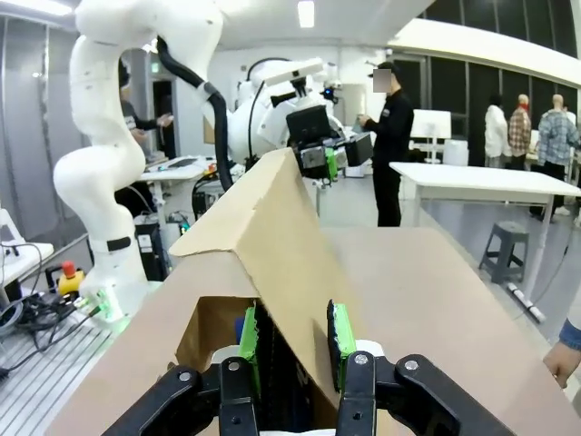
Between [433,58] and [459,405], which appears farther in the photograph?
[433,58]

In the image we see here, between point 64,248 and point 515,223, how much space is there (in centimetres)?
436.7

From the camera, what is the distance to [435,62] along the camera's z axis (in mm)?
5230

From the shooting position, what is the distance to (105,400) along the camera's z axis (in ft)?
1.01

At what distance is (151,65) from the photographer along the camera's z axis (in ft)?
14.71

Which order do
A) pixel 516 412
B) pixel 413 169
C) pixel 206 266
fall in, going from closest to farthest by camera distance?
pixel 516 412 → pixel 206 266 → pixel 413 169

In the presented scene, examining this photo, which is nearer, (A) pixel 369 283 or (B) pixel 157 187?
(A) pixel 369 283

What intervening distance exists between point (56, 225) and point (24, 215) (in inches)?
19.25

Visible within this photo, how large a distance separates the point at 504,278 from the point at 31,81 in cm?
482.4

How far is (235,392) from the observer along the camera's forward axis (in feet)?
0.29

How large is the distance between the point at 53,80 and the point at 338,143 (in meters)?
3.93

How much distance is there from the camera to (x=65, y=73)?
291.5 cm

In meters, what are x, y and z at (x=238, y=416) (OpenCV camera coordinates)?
(-0.014, 0.052, 0.080)

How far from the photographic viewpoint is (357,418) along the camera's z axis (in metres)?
0.08

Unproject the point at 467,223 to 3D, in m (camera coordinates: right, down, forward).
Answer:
(2.039, -0.038, 3.444)

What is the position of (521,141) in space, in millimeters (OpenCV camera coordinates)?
(3748, -1392, 4302)

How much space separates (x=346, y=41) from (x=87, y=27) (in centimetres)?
548.7

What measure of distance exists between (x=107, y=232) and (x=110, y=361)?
32.2 centimetres

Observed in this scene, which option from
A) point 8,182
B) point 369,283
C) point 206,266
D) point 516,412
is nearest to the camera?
point 516,412

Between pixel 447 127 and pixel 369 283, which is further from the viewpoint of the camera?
pixel 447 127

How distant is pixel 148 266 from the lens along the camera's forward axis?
201.1cm

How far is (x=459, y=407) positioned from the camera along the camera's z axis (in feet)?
0.25

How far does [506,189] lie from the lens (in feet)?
4.48
